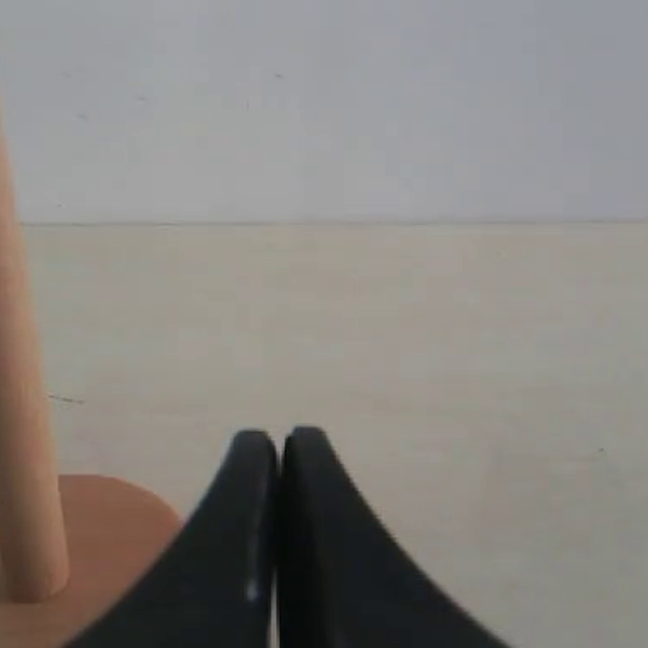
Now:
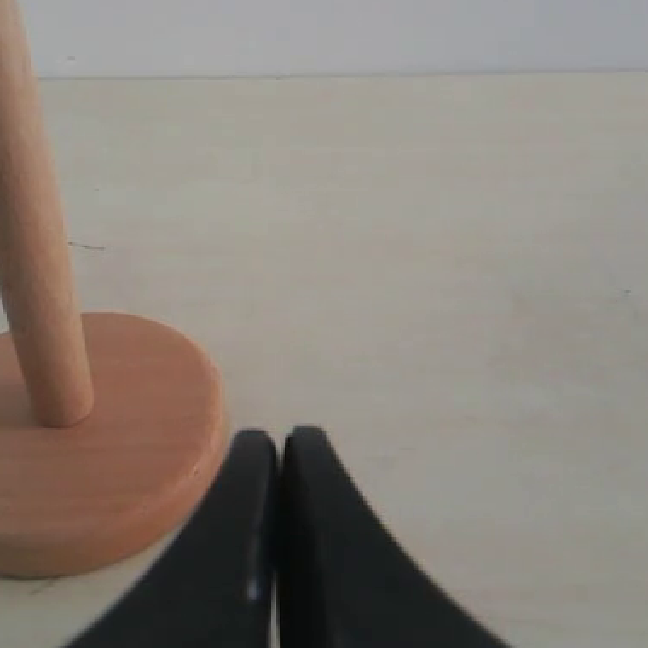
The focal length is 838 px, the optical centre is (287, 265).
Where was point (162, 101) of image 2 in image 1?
[145, 248]
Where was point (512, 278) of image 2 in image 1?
[486, 433]
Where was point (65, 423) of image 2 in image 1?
[39, 597]
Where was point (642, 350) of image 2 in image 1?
[615, 510]
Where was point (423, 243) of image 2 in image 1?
[399, 395]
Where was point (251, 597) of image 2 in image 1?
on the gripper
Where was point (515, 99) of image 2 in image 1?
[484, 248]
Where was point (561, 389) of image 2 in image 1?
[538, 553]
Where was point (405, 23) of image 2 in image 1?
[377, 175]
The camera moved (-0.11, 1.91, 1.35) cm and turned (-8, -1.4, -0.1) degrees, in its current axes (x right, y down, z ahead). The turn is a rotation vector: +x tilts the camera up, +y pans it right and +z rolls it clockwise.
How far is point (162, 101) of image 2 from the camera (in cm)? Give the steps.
Match in image 1: (145, 248)
Lens distortion: small
With the camera's turn undone = (145, 248) rotated by (8, 1.4, 0.1) degrees = (164, 130)
Parallax in y = 130 − 101 = 29 px
Pixels from centre = 130 − 265 = -135 px
Depth = (focal length × move down − pixels from centre × move ahead) / parallax = (838 × 1.91 − (-135) × 1.35) / 29 = (1600.58 − (-182.25)) / 29 = 1782.83 / 29 = 61.5 cm
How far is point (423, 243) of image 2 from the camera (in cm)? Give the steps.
Match in image 1: (399, 395)
Lens distortion: small
With the camera's turn undone = (399, 395) rotated by (8, 1.4, 0.1) degrees = (418, 277)
Parallax in y = 277 − 243 = 34 px
Pixels from centre = 277 − 265 = 12 px
Depth = (focal length × move down − pixels from centre × move ahead) / parallax = (838 × 1.91 − 12 × 1.35) / 34 = (1600.58 − 16.2) / 34 = 1584.38 / 34 = 46.6 cm
